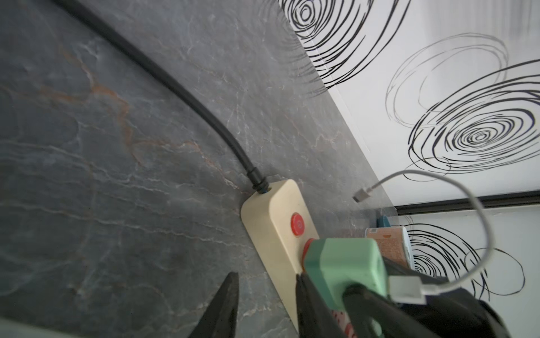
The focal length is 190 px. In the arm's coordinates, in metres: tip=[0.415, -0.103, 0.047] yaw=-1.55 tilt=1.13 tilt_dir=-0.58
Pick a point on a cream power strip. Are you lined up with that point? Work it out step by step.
Cream power strip: pixel (274, 214)
Spot straight below the gripper: (220, 272)
Offset right in the image ≈ 0.019 m
Offset up in the image ≈ 0.034 m
Image right, in the arm's axes = (cos(yaw), sin(yaw)) = (cos(-1.55), sin(-1.55)) = (0.021, -1.000)
Image up, in the arm's axes = (-sin(yaw), cos(yaw)) = (1.000, 0.021)
Move = offset right * image right + offset up * image up = 0.019 * (0.021, -1.000) + 0.034 * (1.000, 0.021) = (0.034, -0.018) m
Target = tip + move = (0.415, -0.103) + (0.034, -0.018) = (0.449, -0.121) m
Distance to move = sqrt(0.034^2 + (-0.018)^2) = 0.038 m
Lined up (within 0.02 m)? 0.038 >= 0.02, so no
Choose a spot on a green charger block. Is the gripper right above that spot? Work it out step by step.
Green charger block: pixel (342, 262)
Spot straight below the gripper: (220, 272)
Offset right in the image ≈ 0.043 m
Offset up in the image ≈ 0.006 m
Image right, in the arm's axes = (cos(yaw), sin(yaw)) = (cos(-1.55), sin(-1.55)) = (0.021, -1.000)
Image up, in the arm's axes = (-sin(yaw), cos(yaw)) = (1.000, 0.021)
Move = offset right * image right + offset up * image up = 0.043 * (0.021, -1.000) + 0.006 * (1.000, 0.021) = (0.007, -0.043) m
Target = tip + move = (0.415, -0.103) + (0.007, -0.043) = (0.422, -0.146) m
Distance to move = sqrt(0.007^2 + (-0.043)^2) = 0.044 m
Lined up (within 0.02 m)? 0.044 >= 0.02, so no
